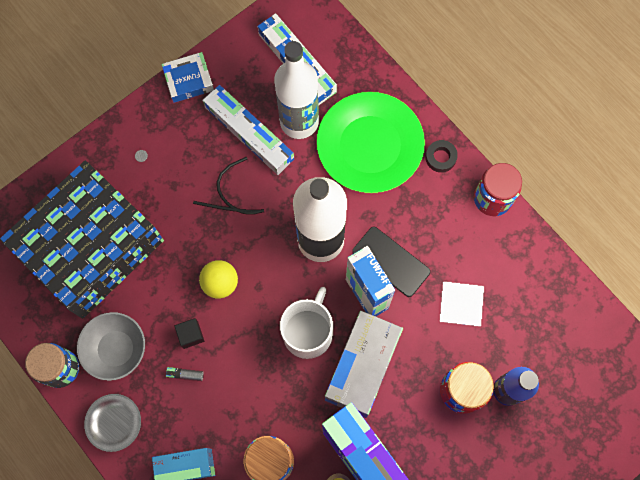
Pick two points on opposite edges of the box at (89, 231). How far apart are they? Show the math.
Actual size ≈ 20.4 cm
Edges: (40, 280), (124, 198)
Size in pixels = sqrt((124 - 40)^2 + (280 - 198)^2) = 117 px
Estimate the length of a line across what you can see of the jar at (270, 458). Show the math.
Actual size ≈ 8.1 cm
Edges: (244, 458), (293, 458)
Size in pixels = 293 - 244 = 49 px
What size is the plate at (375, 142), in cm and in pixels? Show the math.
Actual size ≈ 20.4 cm
Edges: (317, 142), (423, 142)
Size in pixels = 423 - 317 = 106 px
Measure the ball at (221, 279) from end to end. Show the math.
Actual size ≈ 6.8 cm
Edges: (199, 279), (237, 279)
Size in pixels = 237 - 199 = 38 px
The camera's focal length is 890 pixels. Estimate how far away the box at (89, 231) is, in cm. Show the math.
Depth = focal length * actual size / size in pixels = 890 * 20.4 / 117 = 155.2 cm
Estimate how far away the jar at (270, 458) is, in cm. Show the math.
Depth = focal length * actual size / size in pixels = 890 * 8.1 / 49 = 147.1 cm
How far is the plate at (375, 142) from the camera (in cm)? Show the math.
Depth = focal length * actual size / size in pixels = 890 * 20.4 / 106 = 171.3 cm
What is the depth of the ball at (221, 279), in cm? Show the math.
Depth = focal length * actual size / size in pixels = 890 * 6.8 / 38 = 159.3 cm
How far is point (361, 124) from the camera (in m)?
1.737
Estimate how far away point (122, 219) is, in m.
1.593
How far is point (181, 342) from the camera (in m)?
1.594
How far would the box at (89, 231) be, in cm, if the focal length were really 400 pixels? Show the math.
Depth = focal length * actual size / size in pixels = 400 * 20.4 / 117 = 69.7 cm
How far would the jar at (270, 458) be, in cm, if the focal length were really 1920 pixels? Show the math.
Depth = focal length * actual size / size in pixels = 1920 * 8.1 / 49 = 317.4 cm
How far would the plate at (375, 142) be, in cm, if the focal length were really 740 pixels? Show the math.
Depth = focal length * actual size / size in pixels = 740 * 20.4 / 106 = 142.4 cm
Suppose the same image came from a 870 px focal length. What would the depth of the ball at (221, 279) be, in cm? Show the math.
Depth = focal length * actual size / size in pixels = 870 * 6.8 / 38 = 155.7 cm
